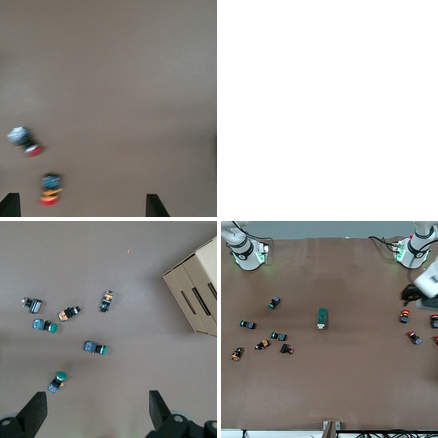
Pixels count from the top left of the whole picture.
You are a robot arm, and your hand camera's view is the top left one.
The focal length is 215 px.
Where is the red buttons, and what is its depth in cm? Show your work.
Location: (33, 142)
Endpoints: (12, 129), (38, 152)
Size in the image = sqrt((38 - 12)**2 + (152 - 129)**2) = 35 px
Actual size ~ 8.6 cm
Distance = focal length * actual size / size in the image = 215 * 8.6 / 35 = 52.8 cm
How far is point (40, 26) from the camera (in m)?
0.52
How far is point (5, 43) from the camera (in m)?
0.52
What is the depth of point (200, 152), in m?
0.56
